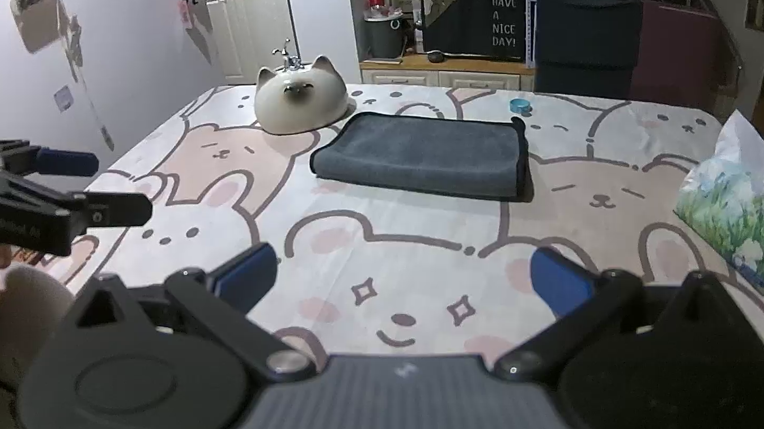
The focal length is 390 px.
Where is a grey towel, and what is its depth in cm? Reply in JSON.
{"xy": [412, 153], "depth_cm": 58.0}
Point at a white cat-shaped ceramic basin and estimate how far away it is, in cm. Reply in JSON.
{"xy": [294, 101], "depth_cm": 66.2}
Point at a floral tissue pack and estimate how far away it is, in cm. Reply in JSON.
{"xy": [742, 201], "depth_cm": 32.0}
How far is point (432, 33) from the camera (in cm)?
230.1
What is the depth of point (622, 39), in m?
1.153
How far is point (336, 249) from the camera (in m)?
0.446
